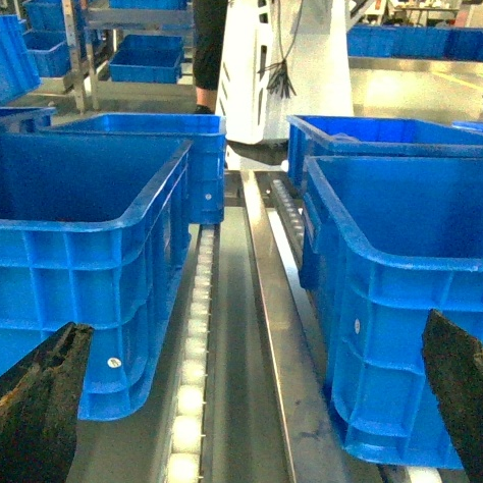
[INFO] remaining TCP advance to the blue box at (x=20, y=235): 14.8 centimeters
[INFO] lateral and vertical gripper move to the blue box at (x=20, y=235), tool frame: Left 13.3 centimeters; down 5.5 centimeters
